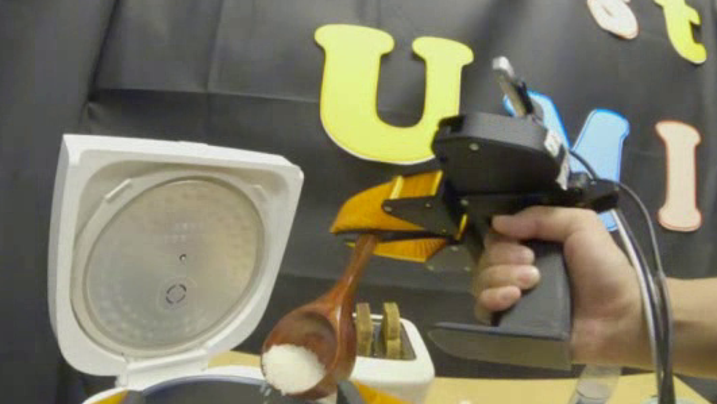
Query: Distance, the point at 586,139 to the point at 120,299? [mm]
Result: 1065 mm
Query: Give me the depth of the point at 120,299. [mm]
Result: 338 mm
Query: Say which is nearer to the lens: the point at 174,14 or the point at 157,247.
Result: the point at 157,247
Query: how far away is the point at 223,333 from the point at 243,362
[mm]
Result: 416 mm
